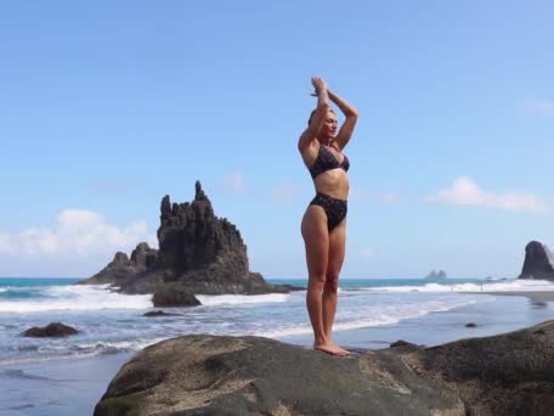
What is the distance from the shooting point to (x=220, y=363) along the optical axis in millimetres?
4936

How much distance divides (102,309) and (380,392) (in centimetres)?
3157

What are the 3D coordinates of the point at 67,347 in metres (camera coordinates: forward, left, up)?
(15.13, 4.62, -3.07)

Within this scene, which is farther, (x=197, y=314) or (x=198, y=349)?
(x=197, y=314)

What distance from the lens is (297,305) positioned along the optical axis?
34.9 m

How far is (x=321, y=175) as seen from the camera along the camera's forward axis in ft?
20.3

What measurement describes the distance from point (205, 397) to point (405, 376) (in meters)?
1.64

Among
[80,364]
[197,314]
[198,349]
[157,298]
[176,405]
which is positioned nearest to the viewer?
[176,405]

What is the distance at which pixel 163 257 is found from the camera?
56.7 meters

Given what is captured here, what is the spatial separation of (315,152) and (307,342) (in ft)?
32.3

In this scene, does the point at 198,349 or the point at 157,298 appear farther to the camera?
the point at 157,298

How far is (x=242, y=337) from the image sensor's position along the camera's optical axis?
5.62 m

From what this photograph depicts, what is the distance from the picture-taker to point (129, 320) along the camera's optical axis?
24676 mm

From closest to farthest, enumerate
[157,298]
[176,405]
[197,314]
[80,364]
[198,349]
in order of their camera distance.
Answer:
[176,405] < [198,349] < [80,364] < [197,314] < [157,298]

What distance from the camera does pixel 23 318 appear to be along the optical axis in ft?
91.7

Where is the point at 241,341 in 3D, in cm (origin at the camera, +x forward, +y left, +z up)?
(543, 29, -106)

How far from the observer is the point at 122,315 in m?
28.0

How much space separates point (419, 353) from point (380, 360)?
2.42 ft

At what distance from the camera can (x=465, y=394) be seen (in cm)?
540

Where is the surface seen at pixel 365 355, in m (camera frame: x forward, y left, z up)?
(5.48, -0.72, -1.20)

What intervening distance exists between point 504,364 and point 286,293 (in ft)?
171

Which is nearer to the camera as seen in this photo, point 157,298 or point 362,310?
point 362,310

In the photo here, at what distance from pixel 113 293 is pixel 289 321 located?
36724mm
